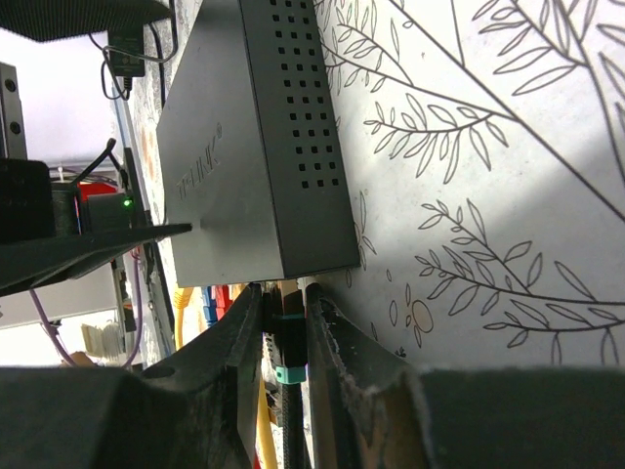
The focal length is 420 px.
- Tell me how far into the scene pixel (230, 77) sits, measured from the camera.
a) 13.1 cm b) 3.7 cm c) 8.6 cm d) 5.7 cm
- a
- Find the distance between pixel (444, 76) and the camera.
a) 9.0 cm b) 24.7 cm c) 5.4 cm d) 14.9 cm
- a
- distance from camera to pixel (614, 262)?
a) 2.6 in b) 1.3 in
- a
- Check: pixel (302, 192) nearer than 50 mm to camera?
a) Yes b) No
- b
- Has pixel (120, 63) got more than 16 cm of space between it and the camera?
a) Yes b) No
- a
